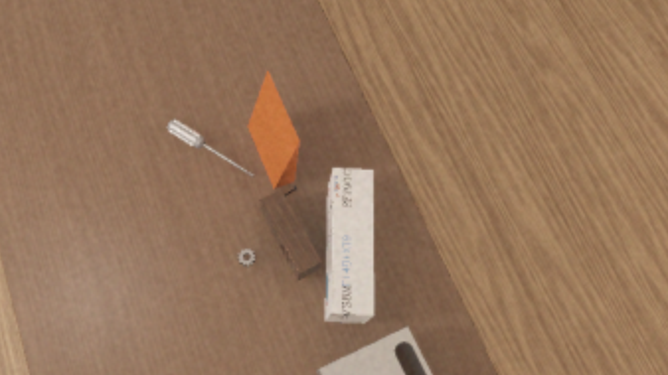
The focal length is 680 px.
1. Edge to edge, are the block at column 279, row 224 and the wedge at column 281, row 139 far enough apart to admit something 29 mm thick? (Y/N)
N
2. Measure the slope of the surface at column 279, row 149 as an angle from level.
79 degrees
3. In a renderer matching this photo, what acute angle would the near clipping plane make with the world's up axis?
72 degrees
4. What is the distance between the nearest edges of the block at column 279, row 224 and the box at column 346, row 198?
9 mm
